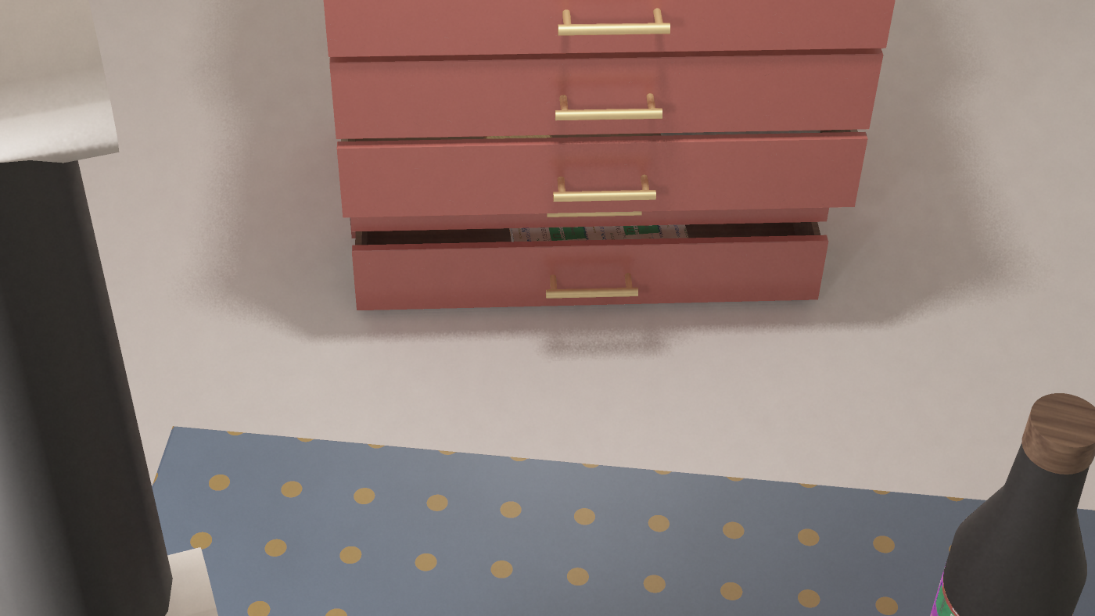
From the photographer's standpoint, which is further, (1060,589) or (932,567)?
(932,567)

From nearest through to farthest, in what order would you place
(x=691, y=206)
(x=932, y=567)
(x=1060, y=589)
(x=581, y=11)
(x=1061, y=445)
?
1. (x=1061, y=445)
2. (x=1060, y=589)
3. (x=932, y=567)
4. (x=581, y=11)
5. (x=691, y=206)

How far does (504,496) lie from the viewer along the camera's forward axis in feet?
3.17

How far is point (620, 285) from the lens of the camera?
213.6 centimetres

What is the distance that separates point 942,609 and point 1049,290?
150.1 cm

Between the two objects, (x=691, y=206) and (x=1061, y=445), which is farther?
(x=691, y=206)

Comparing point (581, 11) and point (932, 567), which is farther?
point (581, 11)

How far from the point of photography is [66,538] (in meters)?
0.60

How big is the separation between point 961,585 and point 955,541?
2.1cm

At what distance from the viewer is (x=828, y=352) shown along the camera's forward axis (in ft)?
6.95

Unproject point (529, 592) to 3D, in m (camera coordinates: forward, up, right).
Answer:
(0.918, -0.153, -0.010)

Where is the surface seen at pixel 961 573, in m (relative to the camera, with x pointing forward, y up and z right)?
(0.761, -0.118, 0.185)

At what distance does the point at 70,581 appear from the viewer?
0.61m

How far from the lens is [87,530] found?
60.7 centimetres

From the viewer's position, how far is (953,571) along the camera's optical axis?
2.521 ft

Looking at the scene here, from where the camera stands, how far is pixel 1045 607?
0.75m

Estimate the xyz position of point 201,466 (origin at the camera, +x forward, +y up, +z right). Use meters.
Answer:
(0.977, -0.091, -0.198)

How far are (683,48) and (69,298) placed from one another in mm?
1281

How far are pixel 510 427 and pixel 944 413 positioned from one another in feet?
1.71

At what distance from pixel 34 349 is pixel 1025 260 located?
6.105 feet

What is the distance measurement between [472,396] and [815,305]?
46.2 centimetres

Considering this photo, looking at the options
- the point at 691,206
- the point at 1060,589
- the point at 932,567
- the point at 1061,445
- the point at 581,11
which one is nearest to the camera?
the point at 1061,445

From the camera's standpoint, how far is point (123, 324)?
2131 mm
